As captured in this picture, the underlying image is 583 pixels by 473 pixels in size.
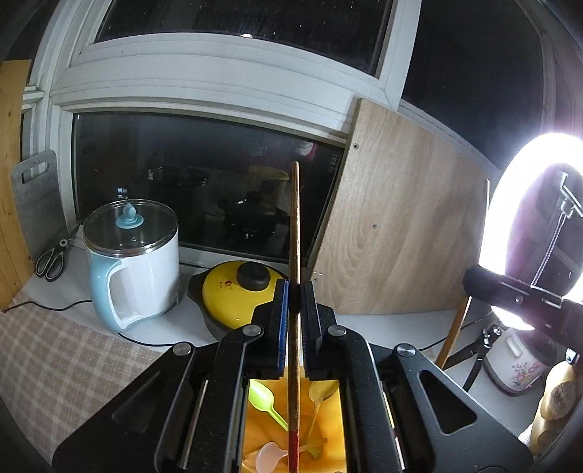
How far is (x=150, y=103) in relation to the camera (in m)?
0.28

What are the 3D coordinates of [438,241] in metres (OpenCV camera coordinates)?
(0.325, 0.025, 0.424)

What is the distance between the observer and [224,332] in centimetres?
26.6

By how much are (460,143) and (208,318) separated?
2.129 ft

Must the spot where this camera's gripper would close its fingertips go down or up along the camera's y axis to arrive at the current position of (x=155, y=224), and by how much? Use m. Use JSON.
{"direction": "up", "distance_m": 0.044}

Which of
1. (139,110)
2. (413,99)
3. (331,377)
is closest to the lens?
(331,377)

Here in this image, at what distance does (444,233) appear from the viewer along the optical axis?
16.52 inches

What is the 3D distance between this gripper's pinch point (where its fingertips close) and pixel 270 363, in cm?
6.5

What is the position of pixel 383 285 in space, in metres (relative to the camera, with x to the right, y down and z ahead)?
(0.192, 0.117, 0.439)

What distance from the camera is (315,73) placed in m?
0.29

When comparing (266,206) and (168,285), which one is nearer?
(168,285)

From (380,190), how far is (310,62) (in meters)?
0.24

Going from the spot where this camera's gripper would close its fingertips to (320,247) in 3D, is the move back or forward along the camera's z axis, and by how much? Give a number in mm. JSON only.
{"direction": "forward", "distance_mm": 249}

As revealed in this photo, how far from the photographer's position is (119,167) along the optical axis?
1.183ft

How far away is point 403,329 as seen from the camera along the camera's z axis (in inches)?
17.51

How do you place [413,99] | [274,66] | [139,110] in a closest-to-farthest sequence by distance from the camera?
[274,66], [139,110], [413,99]

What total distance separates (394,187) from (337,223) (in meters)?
0.12

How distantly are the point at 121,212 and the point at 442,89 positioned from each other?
0.68m

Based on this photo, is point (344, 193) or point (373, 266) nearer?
point (344, 193)

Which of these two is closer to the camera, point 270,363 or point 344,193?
point 270,363

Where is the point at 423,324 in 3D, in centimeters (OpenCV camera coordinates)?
(33.8, 24.2, 47.1)

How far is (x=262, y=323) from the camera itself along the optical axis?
8.5 centimetres

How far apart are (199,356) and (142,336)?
310mm

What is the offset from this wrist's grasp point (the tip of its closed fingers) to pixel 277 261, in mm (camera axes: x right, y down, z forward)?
(-34, 37, 392)

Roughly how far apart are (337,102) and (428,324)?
555 millimetres

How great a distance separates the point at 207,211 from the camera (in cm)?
44.3

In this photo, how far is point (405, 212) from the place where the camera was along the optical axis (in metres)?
0.38
